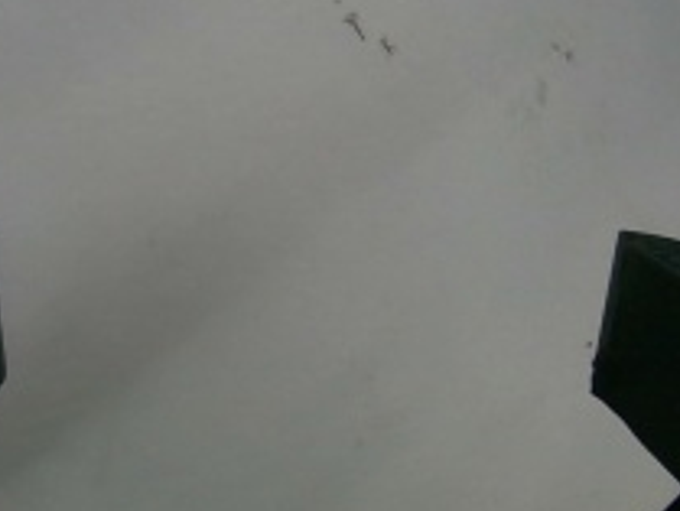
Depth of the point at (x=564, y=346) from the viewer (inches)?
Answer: About 8.2 inches
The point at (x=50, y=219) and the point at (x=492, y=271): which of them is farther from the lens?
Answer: The point at (x=492, y=271)
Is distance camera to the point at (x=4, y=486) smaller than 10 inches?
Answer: Yes
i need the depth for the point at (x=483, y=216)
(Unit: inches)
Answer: About 7.7 inches
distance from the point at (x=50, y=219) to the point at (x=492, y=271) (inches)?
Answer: About 4.5 inches
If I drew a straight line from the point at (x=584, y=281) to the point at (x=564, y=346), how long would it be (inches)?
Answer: About 0.7 inches
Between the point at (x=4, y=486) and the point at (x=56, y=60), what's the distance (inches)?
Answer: About 3.9 inches
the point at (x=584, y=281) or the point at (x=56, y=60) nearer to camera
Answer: The point at (x=56, y=60)
